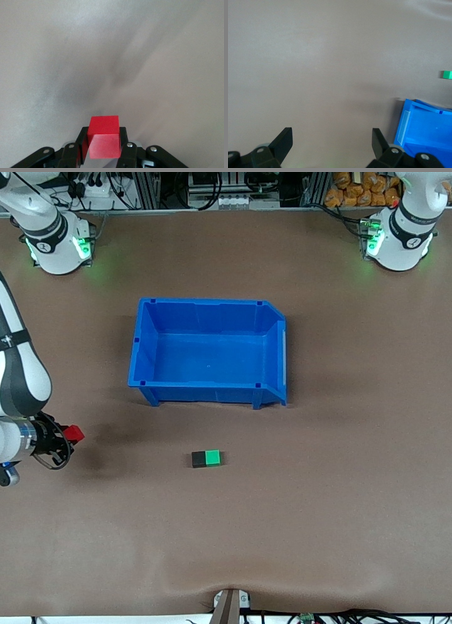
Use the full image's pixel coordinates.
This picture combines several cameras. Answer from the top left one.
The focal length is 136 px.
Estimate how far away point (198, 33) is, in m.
0.23
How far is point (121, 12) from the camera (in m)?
0.20
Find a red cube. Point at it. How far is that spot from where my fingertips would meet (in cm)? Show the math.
Where the fingertips would meet: at (103, 134), depth ≈ 16.4 cm
Red cube: at (103, 136), depth ≈ 14.2 cm
Ahead = object depth - fingertip depth = 14.2 - 16.4 = -2.2 cm
Right of the fingertips ≈ 0.1 cm
Down from the fingertips ≈ -0.5 cm
Total distance = √(ahead² + right² + down²) = √((-2.2)² + 0.1² + (-0.5)²) = 2.3 cm
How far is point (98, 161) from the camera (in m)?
0.31
